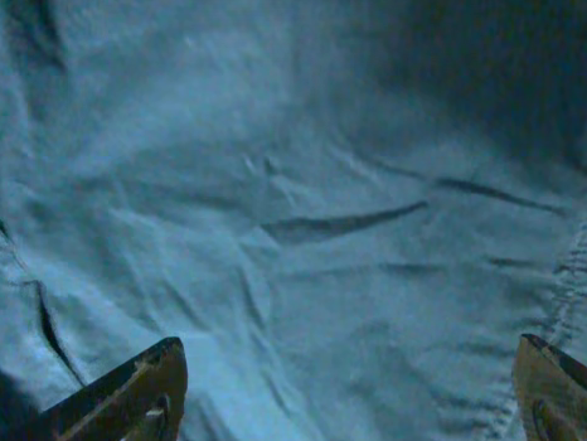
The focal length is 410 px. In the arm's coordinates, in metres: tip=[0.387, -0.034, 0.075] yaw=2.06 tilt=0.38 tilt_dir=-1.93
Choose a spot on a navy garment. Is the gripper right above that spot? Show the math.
Navy garment: at (292, 179)
Spot straight below the gripper: (397, 272)
Gap right in the picture ~ -0.047 m
Gap up in the picture ~ 0.039 m
Picture right, in the arm's axes = (cos(yaw), sin(yaw)) = (cos(2.06), sin(2.06)) = (-0.470, 0.883)
Picture up, in the arm's axes = (-sin(yaw), cos(yaw)) = (-0.883, -0.470)
Move = gap right * picture right + gap up * picture up = -0.047 * (-0.470, 0.883) + 0.039 * (-0.883, -0.470) = (-0.012, -0.060) m
Goal = tip + move = (0.387, -0.034) + (-0.012, -0.060) = (0.375, -0.094) m
Distance to move = sqrt((-0.012)**2 + (-0.060)**2) = 0.061 m
Lined up (within 0.02 m)? 0.061 >= 0.02, so no
